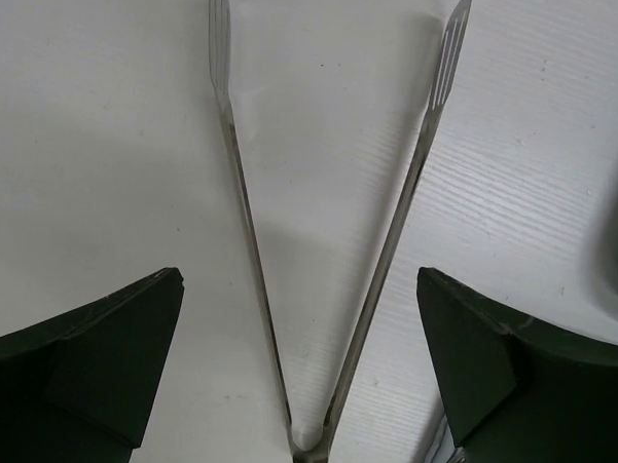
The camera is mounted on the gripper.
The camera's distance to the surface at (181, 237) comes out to 23.6 cm.
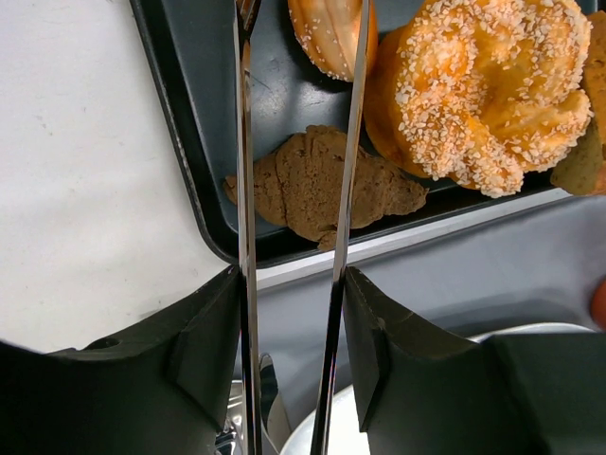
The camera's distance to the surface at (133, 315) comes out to 26.4 cm.
